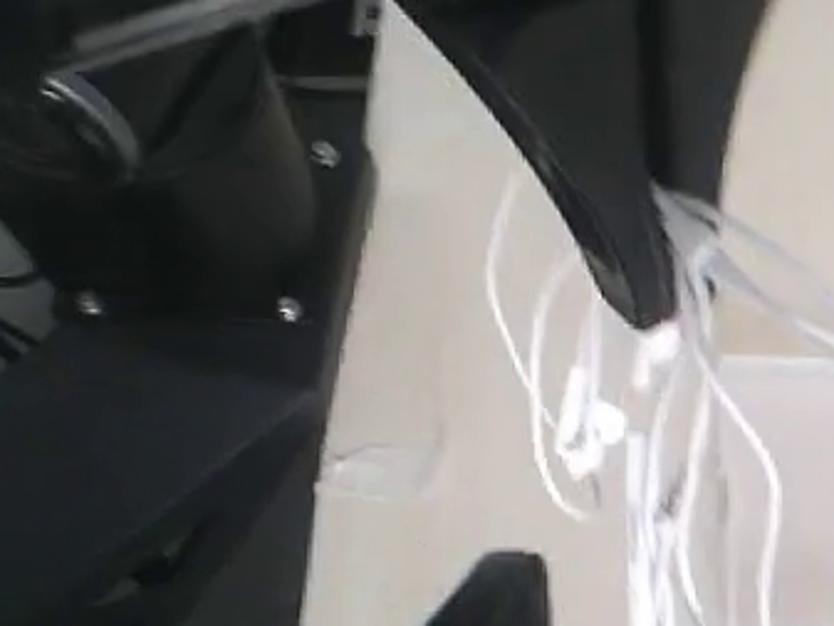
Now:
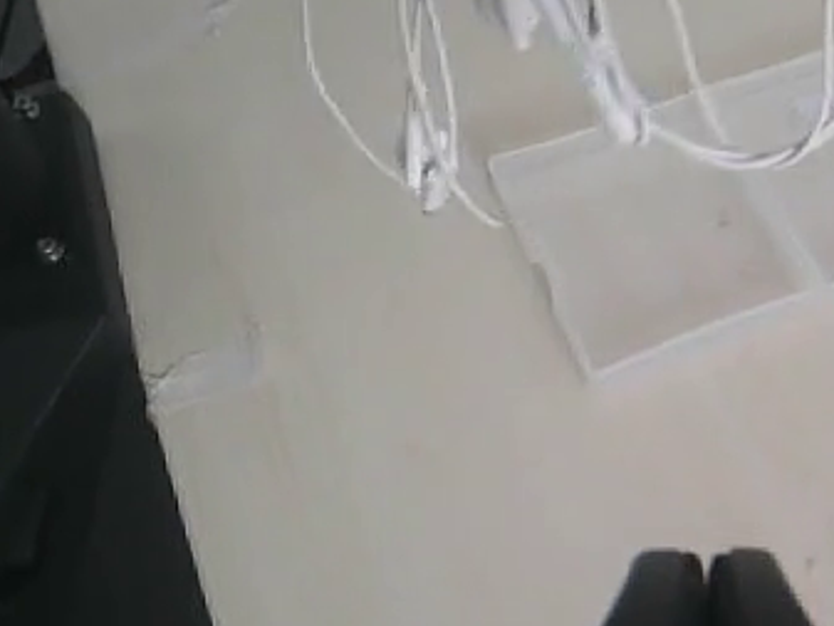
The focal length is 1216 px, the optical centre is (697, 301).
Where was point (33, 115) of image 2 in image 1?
[331, 163]
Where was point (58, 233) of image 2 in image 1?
[301, 295]
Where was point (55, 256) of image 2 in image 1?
[290, 316]
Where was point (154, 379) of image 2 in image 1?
[332, 459]
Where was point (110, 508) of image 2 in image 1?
[256, 548]
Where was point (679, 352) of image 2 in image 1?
out of view
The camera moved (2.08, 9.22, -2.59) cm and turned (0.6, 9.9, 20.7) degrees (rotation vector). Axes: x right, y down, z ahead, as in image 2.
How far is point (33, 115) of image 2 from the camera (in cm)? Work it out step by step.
Same point in image 1: (331, 163)
Lens distortion: small
With the camera's turn undone = (331, 163) rotated by (-0.6, -9.9, -20.7) degrees = (66, 354)
Disparity in y = 354 - 115 = 239 px
Pixels from centre = 354 - 301 = 53 px
Depth = (focal length * move down - pixels from centre * move ahead) / disparity = (1216 * 9.22 - 53 * (-2.59)) / 239 = (11211.52 - (-137.27)) / 239 = 11348.79 / 239 = 47.5 cm
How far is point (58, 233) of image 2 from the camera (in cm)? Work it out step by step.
Same point in image 1: (301, 295)
Lens distortion: small
With the camera's turn undone = (301, 295) rotated by (-0.6, -9.9, -20.7) degrees = (85, 498)
Disparity in y = 498 - 233 = 265 px
Pixels from centre = 498 - 301 = 197 px
Depth = (focal length * move down - pixels from centre * move ahead) / disparity = (1216 * 9.22 - 197 * (-2.59)) / 265 = (11211.52 - (-510.23)) / 265 = 11721.75 / 265 = 44.2 cm
